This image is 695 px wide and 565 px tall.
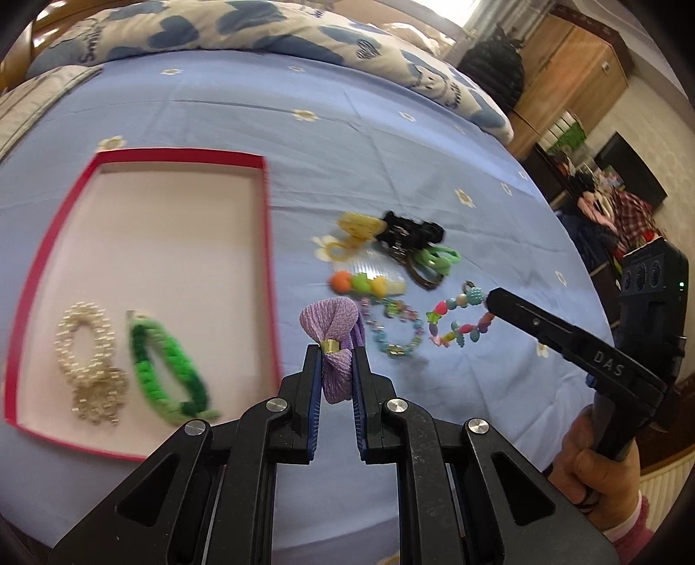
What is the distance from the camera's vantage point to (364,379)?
96 millimetres

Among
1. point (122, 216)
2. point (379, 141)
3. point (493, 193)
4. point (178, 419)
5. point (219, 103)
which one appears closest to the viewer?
point (178, 419)

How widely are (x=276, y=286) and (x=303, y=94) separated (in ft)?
1.511

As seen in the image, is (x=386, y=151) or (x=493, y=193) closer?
(x=386, y=151)

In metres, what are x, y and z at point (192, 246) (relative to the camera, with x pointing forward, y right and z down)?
(0.210, -0.125, -0.035)

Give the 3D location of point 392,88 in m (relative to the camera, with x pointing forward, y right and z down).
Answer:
(0.693, 0.188, -0.650)

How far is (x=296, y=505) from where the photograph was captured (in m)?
0.132

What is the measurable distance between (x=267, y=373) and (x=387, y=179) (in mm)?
323

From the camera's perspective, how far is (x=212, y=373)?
16.4 centimetres

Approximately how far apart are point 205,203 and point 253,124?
18.8 centimetres

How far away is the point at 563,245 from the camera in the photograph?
2.038 feet

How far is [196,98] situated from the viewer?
333 mm

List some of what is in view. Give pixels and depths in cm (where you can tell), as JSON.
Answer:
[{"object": "black scrunchie", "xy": [408, 230], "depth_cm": 29.8}, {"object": "green braided band", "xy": [167, 378]}, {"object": "green hair tie", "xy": [437, 259]}, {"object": "purple bow hair tie", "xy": [332, 324]}, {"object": "red-rimmed tray", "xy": [267, 244], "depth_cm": 20.9}, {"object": "small blue bead bracelet", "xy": [395, 330]}]

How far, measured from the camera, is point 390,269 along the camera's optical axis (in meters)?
0.280

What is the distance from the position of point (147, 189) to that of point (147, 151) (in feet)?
0.165

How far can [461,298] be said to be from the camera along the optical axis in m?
0.193

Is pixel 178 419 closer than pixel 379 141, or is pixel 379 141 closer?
pixel 178 419

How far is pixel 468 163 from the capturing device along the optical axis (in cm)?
58.8
